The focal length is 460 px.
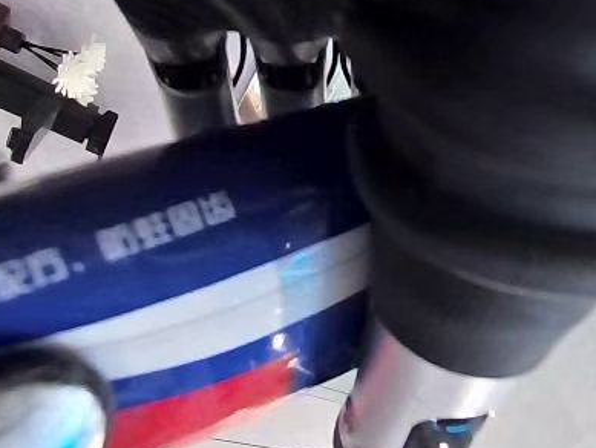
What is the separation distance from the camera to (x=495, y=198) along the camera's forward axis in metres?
0.056

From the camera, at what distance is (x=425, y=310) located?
0.071 meters

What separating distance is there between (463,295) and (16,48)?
600 millimetres

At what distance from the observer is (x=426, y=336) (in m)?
0.074

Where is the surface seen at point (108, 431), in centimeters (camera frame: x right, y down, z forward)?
(-3.1, 3.4, 8.0)

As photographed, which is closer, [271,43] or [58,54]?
[271,43]

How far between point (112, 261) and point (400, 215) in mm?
42

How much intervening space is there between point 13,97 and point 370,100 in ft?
1.807

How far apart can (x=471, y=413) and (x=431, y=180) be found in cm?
5.3

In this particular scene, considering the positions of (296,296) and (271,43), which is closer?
(296,296)

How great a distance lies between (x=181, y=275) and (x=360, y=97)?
41mm

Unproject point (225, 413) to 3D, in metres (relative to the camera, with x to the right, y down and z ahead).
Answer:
(-0.014, 0.037, 0.091)

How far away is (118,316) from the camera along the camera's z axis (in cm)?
7.4

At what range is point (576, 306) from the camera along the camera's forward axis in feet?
0.190

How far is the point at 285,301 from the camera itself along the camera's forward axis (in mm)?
82

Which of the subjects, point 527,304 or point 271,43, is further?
point 271,43

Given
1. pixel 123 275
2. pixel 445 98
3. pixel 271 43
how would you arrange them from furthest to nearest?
pixel 271 43, pixel 123 275, pixel 445 98

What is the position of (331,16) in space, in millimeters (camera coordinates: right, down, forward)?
(6, -33, 75)

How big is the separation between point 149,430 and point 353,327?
4.1 cm

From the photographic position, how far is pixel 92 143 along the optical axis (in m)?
0.584

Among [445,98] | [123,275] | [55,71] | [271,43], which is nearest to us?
[445,98]

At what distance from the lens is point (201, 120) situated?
13.7 cm

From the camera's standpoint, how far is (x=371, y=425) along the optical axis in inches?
3.85
